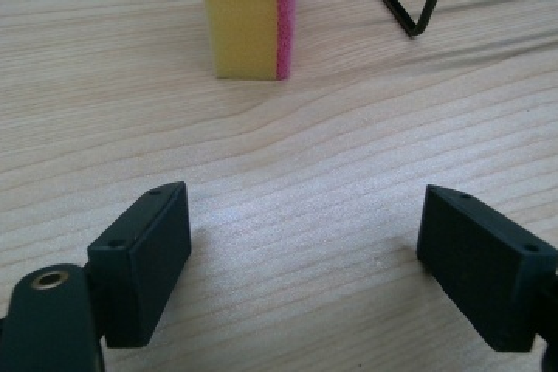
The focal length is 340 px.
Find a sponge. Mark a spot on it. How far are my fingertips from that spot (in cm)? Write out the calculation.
Where the fingertips would meet: pixel (303, 205), depth ≈ 11.2 cm
Sponge: pixel (251, 24), depth ≈ 11.7 cm
Forward = object depth - fingertip depth = 11.7 - 11.2 = 0.5 cm
Right of the fingertips ≈ -1.8 cm
Down from the fingertips ≈ -6.3 cm
Total distance = √(forward² + right² + down²) = √(0.5² + (-1.8)² + (-6.3)²) = 6.6 cm
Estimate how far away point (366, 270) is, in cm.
10.4
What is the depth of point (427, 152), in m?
0.124
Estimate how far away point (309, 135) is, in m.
0.127
